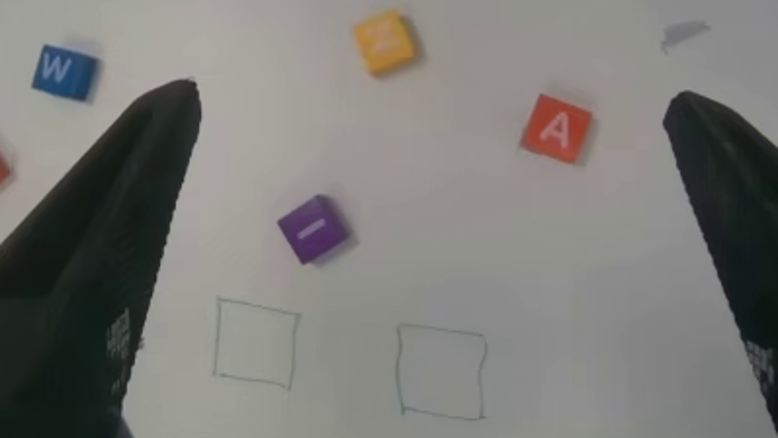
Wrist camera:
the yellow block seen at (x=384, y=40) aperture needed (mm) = 29
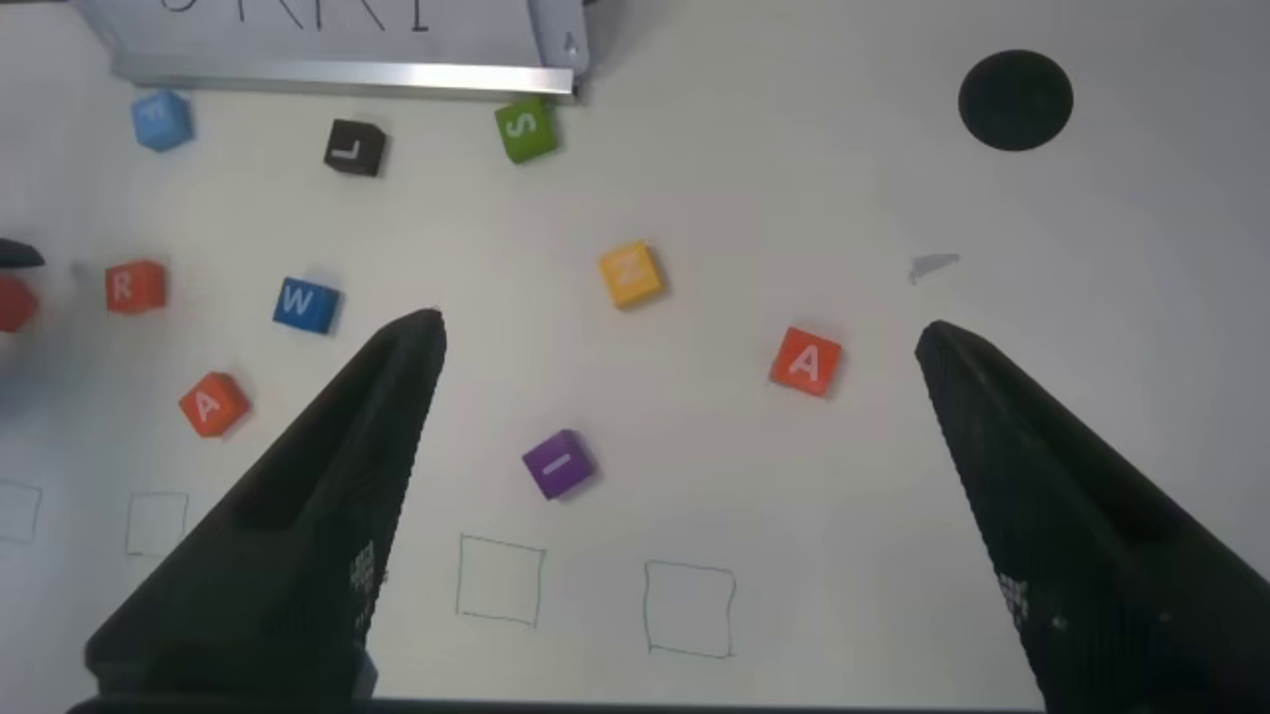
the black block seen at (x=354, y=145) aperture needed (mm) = 34
